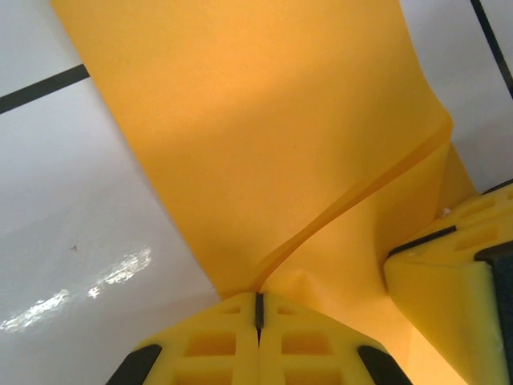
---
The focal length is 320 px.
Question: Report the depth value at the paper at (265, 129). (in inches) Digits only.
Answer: 3.7

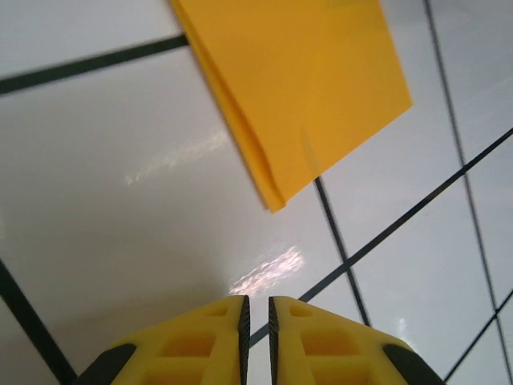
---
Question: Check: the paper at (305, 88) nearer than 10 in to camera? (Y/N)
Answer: Y

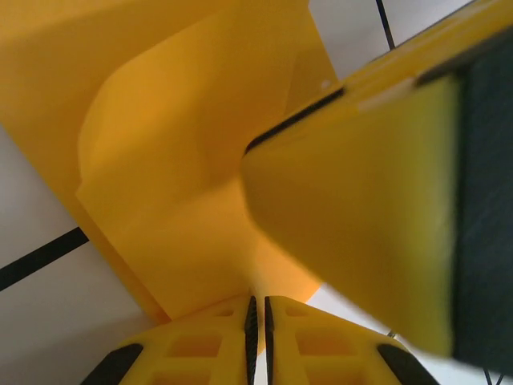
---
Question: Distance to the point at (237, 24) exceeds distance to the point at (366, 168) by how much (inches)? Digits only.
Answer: 2.2

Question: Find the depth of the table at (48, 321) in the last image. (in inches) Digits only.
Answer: 2.7

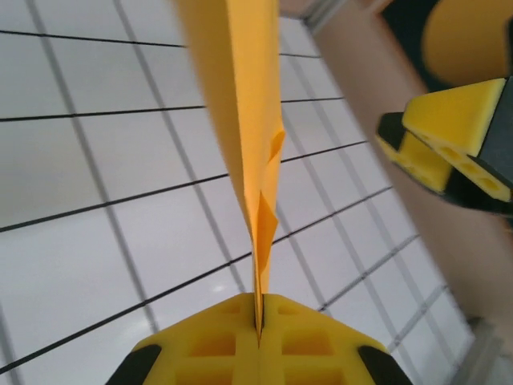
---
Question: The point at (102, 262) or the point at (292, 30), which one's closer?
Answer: point at (102, 262)

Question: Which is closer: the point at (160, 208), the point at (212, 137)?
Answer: point at (160, 208)

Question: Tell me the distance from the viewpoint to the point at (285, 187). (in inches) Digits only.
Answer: 17.6

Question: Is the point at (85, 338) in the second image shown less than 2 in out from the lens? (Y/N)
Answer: N

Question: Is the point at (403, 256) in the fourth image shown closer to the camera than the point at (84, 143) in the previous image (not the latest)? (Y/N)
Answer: N

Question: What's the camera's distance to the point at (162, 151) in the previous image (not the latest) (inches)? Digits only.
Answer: 3.2

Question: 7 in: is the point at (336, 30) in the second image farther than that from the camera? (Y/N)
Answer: N

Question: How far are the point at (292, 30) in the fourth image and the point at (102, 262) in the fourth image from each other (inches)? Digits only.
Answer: 22.4

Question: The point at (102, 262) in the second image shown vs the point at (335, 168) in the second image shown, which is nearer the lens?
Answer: point at (102, 262) in the second image shown

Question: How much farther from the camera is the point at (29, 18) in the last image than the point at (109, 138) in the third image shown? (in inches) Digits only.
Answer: 10.2

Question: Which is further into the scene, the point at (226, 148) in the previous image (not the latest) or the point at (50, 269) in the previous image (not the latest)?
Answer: point at (226, 148) in the previous image (not the latest)

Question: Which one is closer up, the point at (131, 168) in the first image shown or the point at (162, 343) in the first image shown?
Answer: point at (162, 343) in the first image shown

